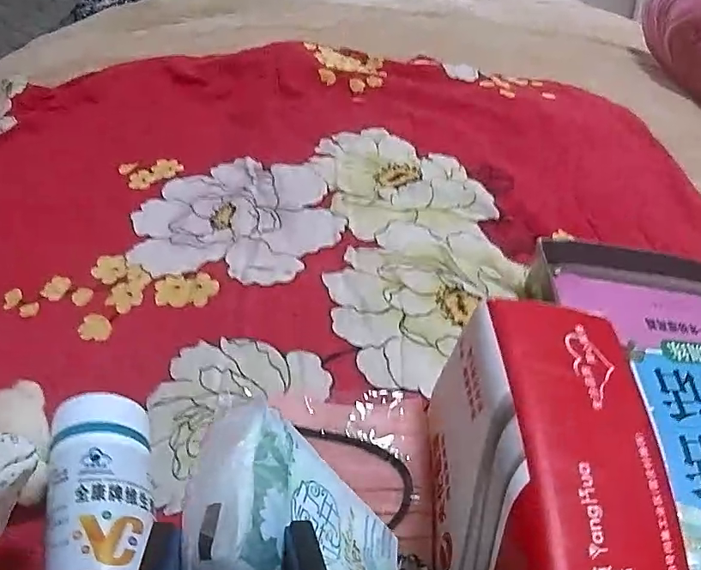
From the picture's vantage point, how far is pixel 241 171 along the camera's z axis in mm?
434

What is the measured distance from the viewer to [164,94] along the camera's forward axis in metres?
0.548

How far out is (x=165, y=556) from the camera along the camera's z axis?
0.090 metres

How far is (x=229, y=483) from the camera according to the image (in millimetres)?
111

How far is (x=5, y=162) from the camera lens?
0.465m

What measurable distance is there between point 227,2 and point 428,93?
669 mm

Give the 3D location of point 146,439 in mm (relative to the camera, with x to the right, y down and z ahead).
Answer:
(-91, 68, 216)

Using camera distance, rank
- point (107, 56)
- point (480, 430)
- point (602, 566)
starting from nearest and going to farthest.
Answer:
1. point (602, 566)
2. point (480, 430)
3. point (107, 56)

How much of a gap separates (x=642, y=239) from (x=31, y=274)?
0.490 m

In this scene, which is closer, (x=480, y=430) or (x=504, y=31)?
(x=480, y=430)

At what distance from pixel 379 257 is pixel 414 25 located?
0.700 meters

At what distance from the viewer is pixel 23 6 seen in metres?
0.913

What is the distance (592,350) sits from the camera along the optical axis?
19.3cm

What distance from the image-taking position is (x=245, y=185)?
41.8 cm

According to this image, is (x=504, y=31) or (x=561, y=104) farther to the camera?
(x=504, y=31)

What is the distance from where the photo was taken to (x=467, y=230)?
38.8cm

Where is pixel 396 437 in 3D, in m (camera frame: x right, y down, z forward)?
(0.021, 0.065, 0.221)

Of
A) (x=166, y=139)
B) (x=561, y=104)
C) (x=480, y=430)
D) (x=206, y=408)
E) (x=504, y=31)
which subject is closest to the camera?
(x=480, y=430)

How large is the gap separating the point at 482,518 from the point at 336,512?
56 millimetres

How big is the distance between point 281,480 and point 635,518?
11.7cm

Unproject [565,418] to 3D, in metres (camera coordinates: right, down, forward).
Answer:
(0.075, 0.041, 0.167)

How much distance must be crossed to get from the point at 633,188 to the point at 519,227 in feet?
0.595

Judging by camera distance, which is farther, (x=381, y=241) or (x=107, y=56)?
(x=107, y=56)
